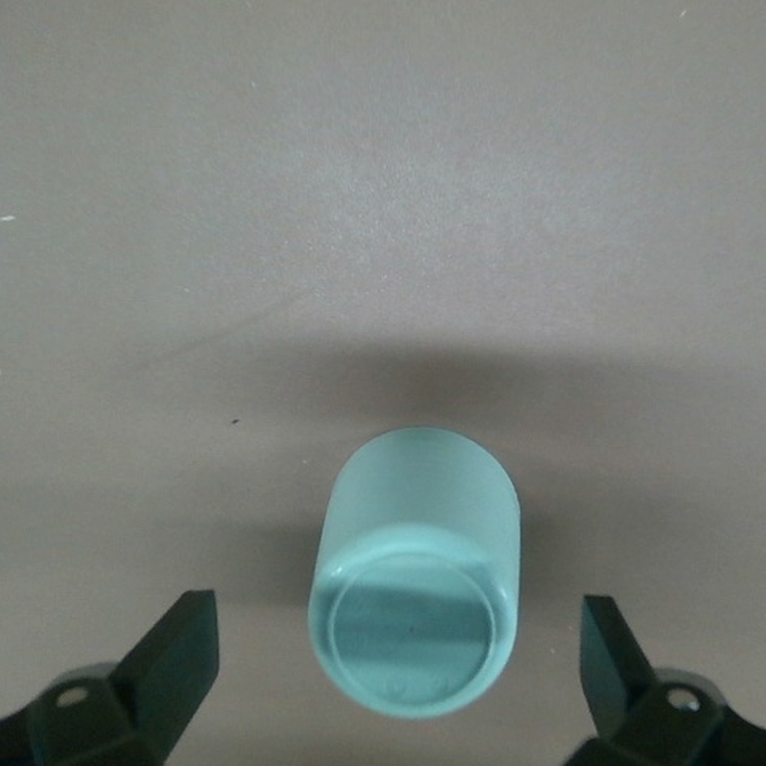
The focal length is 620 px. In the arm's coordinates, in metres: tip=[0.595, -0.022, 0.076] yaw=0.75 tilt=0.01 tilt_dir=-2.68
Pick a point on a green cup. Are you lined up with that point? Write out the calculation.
Green cup: at (418, 599)
Where the gripper would land: (405, 610)
Gap right in the picture: about 0.003 m
Gap up in the picture: about 0.004 m
Picture right, in the arm's axes = (cos(yaw), sin(yaw)) = (cos(0.75), sin(0.75)) = (0.732, 0.682)
Picture up, in the arm's axes = (-sin(yaw), cos(yaw)) = (-0.682, 0.732)
Move = gap right * picture right + gap up * picture up = 0.003 * (0.732, 0.682) + 0.004 * (-0.682, 0.732) = (-0.001, 0.005) m
New position = tip + move = (0.595, -0.022) + (-0.001, 0.005) = (0.594, -0.017) m
Length of the move = sqrt((-0.001)^2 + 0.005^2) = 0.005 m
Lined up (within 0.02 m)? 0.005 < 0.02, so yes
